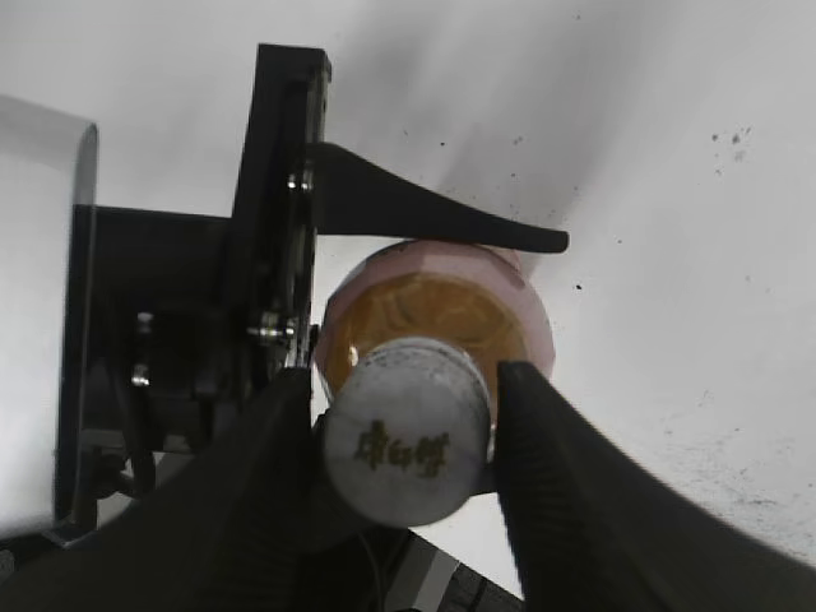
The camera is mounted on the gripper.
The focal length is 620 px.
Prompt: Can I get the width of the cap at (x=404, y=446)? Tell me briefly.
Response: For the cap at (x=404, y=446), the width is 2.9 centimeters.

